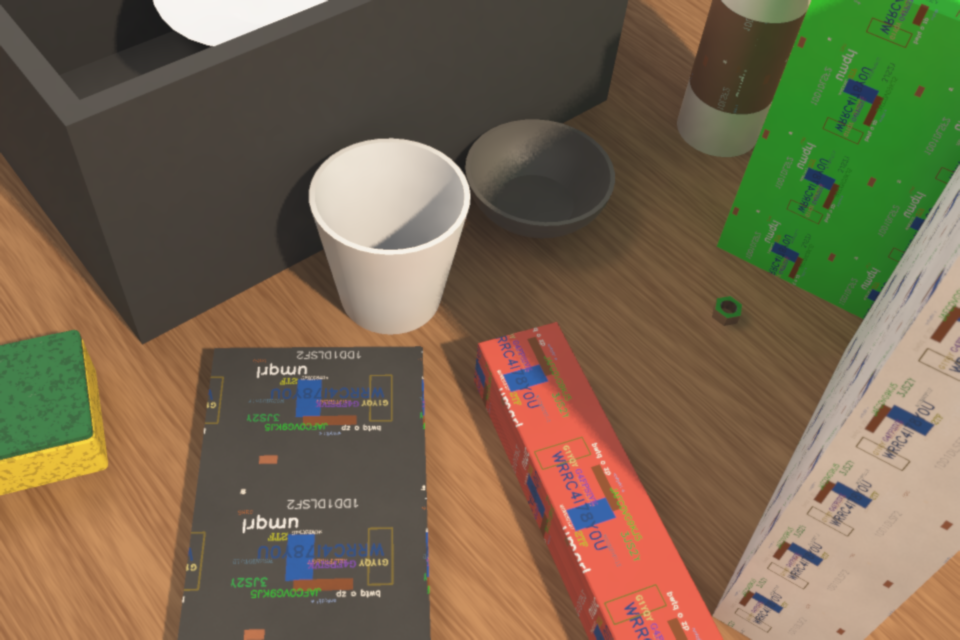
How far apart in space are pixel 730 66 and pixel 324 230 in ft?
0.995

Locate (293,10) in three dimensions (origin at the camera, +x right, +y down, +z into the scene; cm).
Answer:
(-11.7, -19.4, 62.4)

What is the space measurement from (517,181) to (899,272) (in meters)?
0.268

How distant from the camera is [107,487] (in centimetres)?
53.0

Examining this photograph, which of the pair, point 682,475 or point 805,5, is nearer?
point 682,475

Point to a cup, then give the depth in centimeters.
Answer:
(389, 215), 61.3 centimeters

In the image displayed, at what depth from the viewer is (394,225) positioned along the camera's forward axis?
24.34 inches

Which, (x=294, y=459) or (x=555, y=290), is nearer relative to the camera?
(x=294, y=459)

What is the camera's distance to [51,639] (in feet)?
1.577

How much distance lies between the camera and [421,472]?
52.6cm

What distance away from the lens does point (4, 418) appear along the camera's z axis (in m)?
0.507

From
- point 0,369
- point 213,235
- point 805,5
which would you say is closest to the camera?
point 0,369

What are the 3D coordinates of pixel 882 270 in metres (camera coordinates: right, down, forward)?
(0.242, -0.030, 0.600)

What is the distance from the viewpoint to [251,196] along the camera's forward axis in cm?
56.3

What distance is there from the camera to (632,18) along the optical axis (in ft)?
2.659

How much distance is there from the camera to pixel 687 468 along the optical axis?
0.561 m

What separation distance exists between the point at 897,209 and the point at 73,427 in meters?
0.463

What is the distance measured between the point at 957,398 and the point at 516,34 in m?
0.386

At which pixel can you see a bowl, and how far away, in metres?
(539, 177), 0.687 metres
